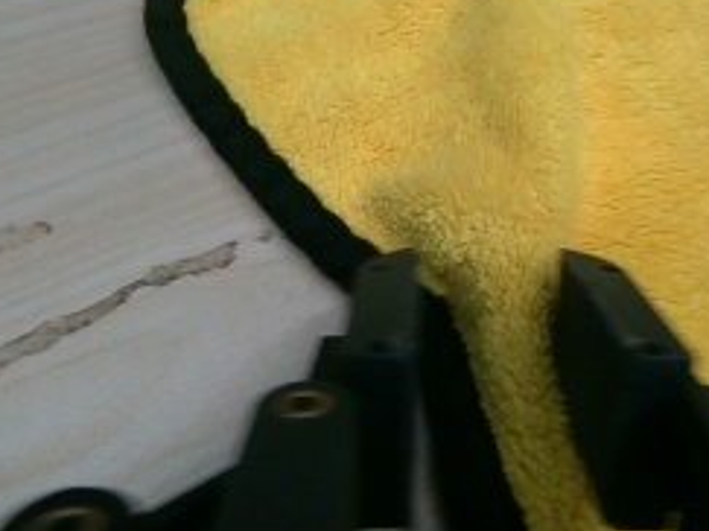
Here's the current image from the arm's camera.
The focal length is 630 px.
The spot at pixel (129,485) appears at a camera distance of 104 mm.
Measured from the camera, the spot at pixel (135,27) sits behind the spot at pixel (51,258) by 36 mm.
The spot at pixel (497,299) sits 94 mm from the camera.
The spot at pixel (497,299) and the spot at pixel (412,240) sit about 19 mm from each other.
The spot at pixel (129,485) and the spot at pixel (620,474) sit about 74 mm from each other.
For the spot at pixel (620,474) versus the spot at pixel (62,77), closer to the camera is the spot at pixel (620,474).
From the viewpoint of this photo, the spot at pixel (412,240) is 106 mm away.
